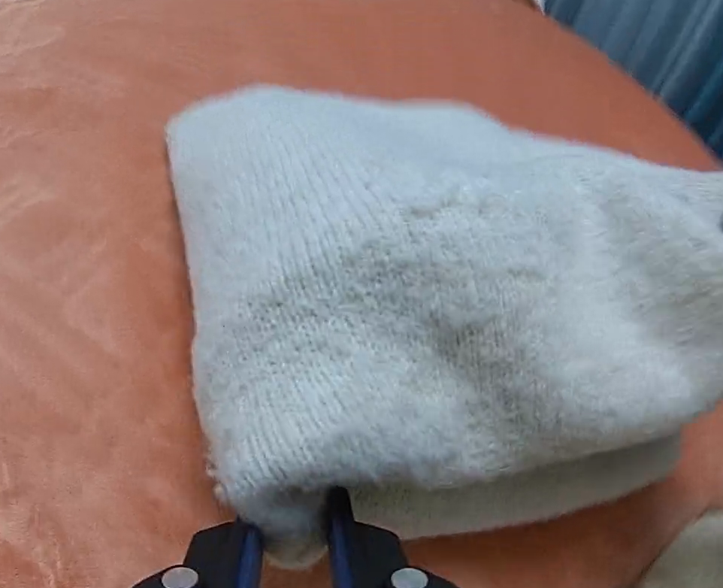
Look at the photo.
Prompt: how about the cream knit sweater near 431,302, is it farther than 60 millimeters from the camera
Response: Yep.

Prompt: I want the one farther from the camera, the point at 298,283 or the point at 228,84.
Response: The point at 228,84.

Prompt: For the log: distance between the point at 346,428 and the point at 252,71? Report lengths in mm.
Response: Around 374 millimeters.

